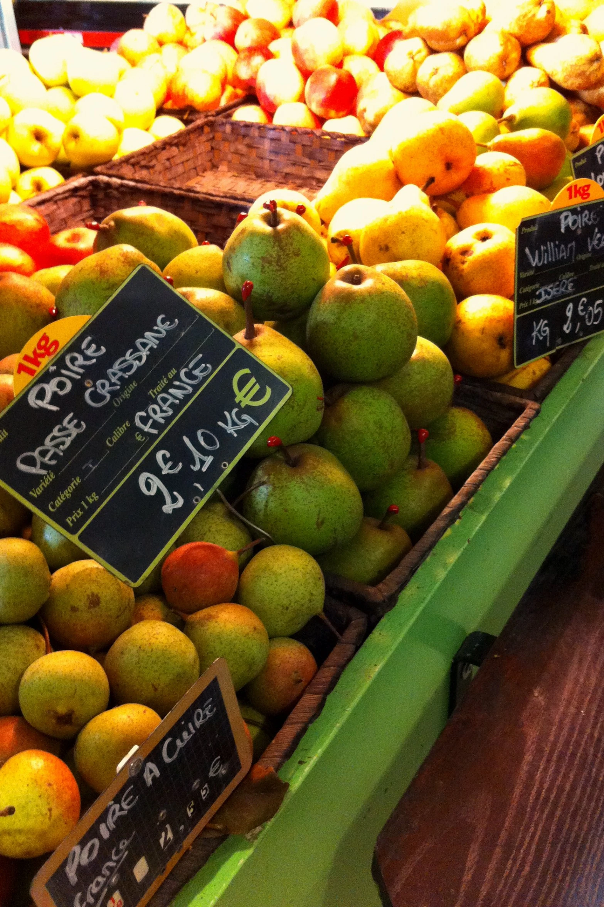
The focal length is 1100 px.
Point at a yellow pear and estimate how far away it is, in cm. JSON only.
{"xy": [357, 179], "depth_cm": 102.7}
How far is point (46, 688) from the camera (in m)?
0.641
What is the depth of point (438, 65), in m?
1.270
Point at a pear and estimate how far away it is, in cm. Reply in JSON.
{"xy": [296, 375], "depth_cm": 75.5}
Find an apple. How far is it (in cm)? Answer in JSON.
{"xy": [35, 137], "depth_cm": 124.2}
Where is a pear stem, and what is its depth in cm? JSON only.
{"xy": [248, 309], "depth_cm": 74.0}
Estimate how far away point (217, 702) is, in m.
0.646
